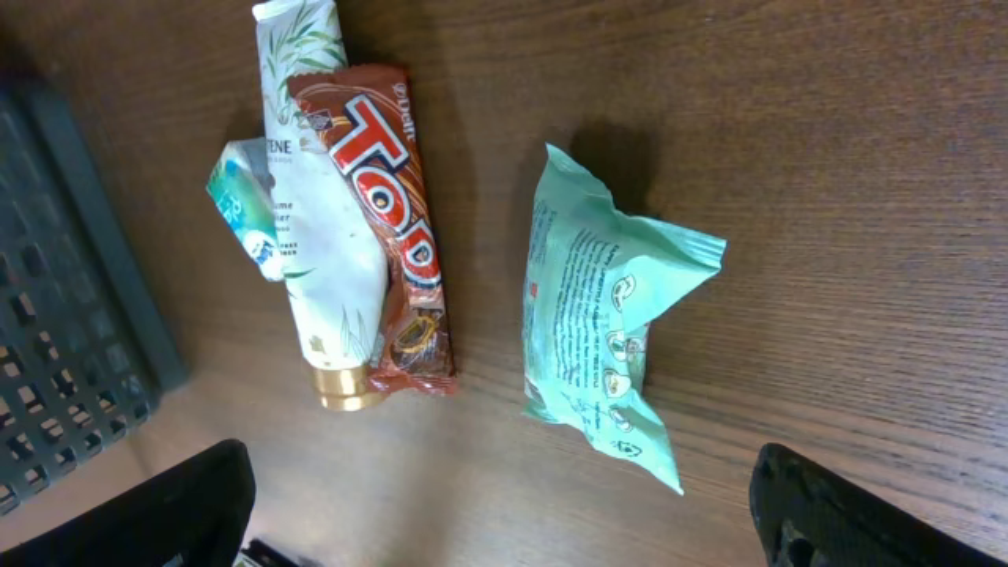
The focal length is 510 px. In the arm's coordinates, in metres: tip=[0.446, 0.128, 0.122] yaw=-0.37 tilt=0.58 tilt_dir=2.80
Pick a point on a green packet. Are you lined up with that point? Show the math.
Green packet: pixel (240, 178)
Spot straight below the gripper: (645, 303)
Gap right in the image ≈ -0.241 m
Gap up in the image ≈ 0.001 m
Image right, in the arm's axes = (cos(yaw), sin(yaw)) = (cos(-0.37), sin(-0.37)) = (0.932, -0.362)
Image up, in the arm's axes = (-sin(yaw), cos(yaw)) = (0.362, 0.932)
Move = gap right × image right + gap up × image up = -0.241 × (0.932, -0.362) + 0.001 × (0.362, 0.932) = (-0.224, 0.088) m
New position = tip + move = (0.446, 0.128) + (-0.224, 0.088) = (0.222, 0.216) m
Length of the move = √((-0.224)² + 0.088²) = 0.241 m
Lined up (within 0.02 m)? 0.241 ≥ 0.02, so no
